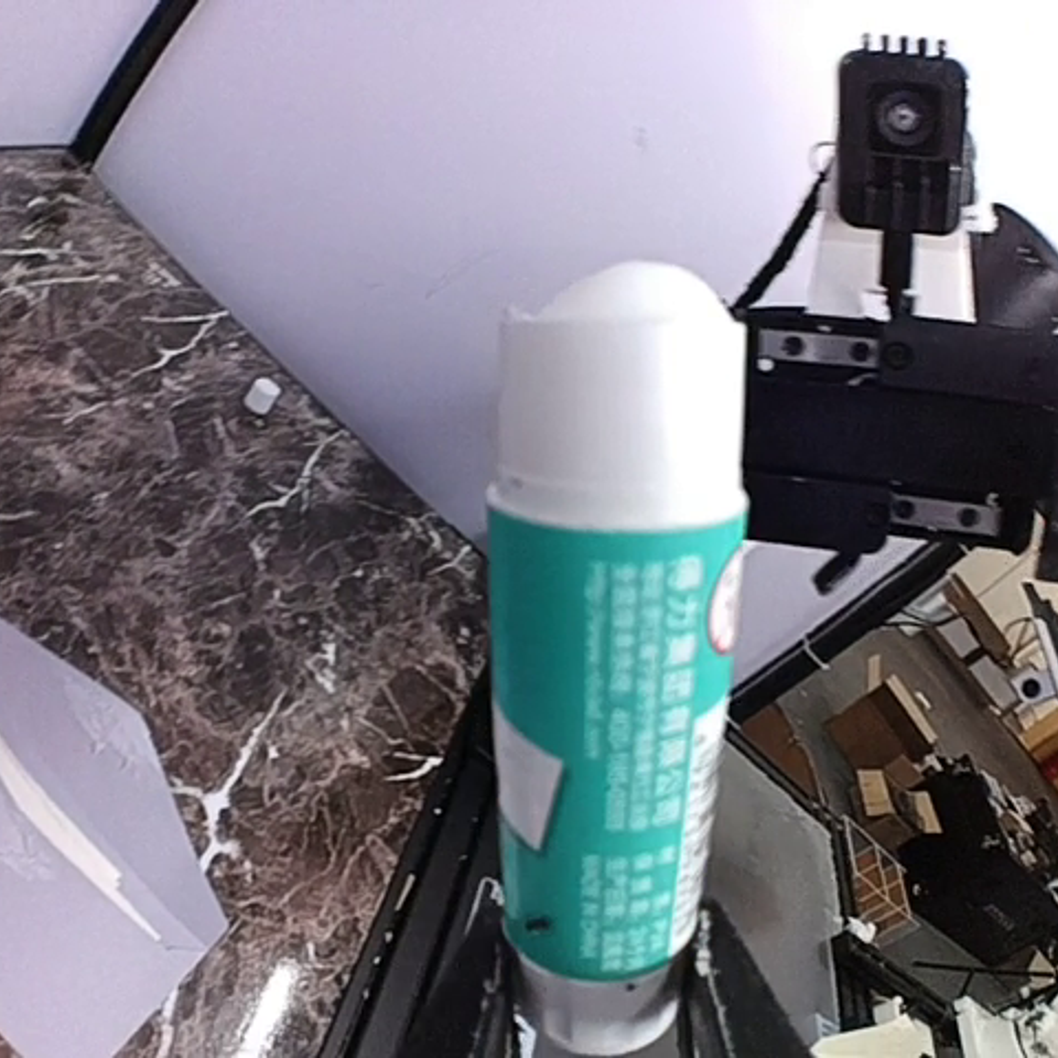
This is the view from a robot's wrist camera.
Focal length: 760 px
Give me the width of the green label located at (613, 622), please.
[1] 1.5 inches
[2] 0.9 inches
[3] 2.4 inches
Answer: 2
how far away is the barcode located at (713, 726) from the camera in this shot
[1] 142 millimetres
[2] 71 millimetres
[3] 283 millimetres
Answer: 2
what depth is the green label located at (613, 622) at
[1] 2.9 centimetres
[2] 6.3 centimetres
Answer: 2
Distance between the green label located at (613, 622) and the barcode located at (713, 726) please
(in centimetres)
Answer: 1.7 centimetres.
